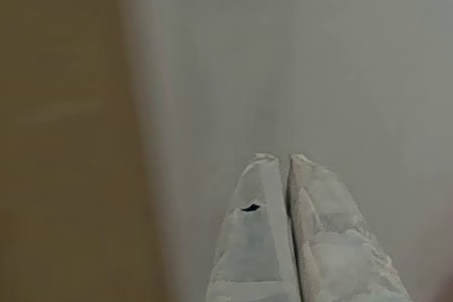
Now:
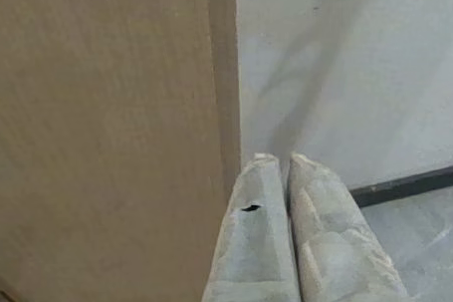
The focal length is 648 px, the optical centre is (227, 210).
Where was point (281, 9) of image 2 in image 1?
[215, 190]
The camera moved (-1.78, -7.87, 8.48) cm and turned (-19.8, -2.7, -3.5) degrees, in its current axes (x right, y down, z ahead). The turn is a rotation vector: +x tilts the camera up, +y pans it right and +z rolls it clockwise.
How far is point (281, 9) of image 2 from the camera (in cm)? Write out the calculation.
Match in image 1: (215, 190)
Lens distortion: small
Corrected for the turn = (215, 190) rotated by (19.8, 2.7, 3.5) degrees = (255, -46)
Shift in y = -46 - 9 = -55 px
Pixels from centre = -46 - 210 = -256 px
Depth = (focal length · move down - pixels from centre · move ahead) / shift = (648 · (-7.87) - (-256) · 8.48) / (-55) = (-5099.76 - (-2170.88)) / (-55) = -2928.88 / (-55) = 53.3 cm
